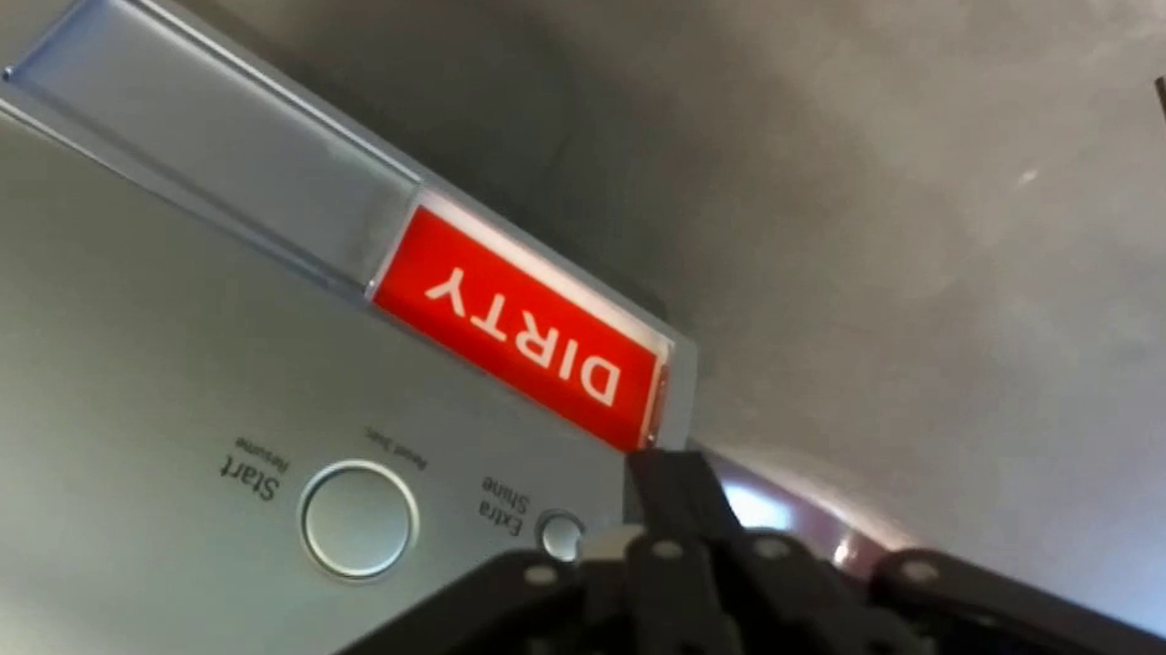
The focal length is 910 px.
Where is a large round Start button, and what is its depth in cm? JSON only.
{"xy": [357, 520], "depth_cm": 17.4}
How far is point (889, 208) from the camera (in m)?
0.875
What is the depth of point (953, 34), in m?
0.736
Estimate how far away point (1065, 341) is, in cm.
94.0
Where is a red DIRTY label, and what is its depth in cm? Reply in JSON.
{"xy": [522, 326], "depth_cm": 22.4}
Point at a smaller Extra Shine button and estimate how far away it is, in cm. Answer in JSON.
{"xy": [560, 535], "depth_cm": 19.4}
